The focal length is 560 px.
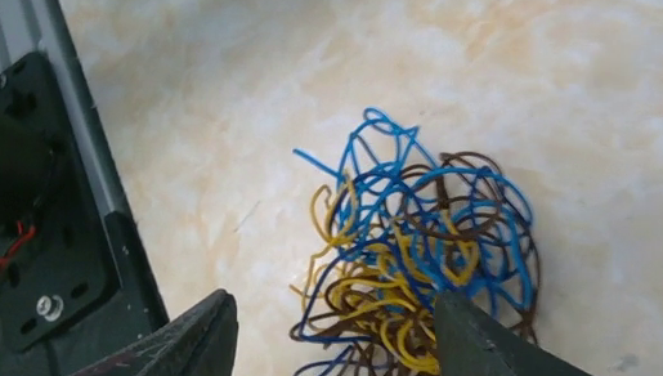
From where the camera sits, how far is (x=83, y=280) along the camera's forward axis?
293mm

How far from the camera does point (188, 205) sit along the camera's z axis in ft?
0.98

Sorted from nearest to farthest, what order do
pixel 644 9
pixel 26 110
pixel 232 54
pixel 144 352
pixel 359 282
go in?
pixel 144 352 → pixel 359 282 → pixel 644 9 → pixel 232 54 → pixel 26 110

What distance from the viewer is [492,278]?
0.21 meters

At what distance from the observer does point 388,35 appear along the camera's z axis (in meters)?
0.29

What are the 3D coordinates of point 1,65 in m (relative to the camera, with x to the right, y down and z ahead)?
(-0.236, -0.088, 0.412)

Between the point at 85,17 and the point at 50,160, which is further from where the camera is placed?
the point at 85,17

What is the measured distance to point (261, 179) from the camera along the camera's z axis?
0.29 m

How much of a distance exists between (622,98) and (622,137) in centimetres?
1.8

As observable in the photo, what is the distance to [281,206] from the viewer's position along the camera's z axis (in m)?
0.28

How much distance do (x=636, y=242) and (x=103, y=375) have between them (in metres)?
0.20

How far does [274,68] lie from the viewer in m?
0.31

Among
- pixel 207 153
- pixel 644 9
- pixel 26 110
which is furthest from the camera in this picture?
pixel 26 110

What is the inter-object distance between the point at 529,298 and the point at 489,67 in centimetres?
11.2

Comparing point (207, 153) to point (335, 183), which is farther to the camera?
point (207, 153)

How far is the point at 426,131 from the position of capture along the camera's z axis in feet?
0.86

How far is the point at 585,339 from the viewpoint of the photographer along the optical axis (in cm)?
20.2

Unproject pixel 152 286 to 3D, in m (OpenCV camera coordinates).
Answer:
(-0.094, 0.052, 0.293)

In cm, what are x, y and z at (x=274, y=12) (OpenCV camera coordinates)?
(-3.2, -10.1, 32.8)

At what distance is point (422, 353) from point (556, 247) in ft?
0.23

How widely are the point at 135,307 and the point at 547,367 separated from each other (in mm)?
240

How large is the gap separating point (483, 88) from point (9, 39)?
0.35 metres
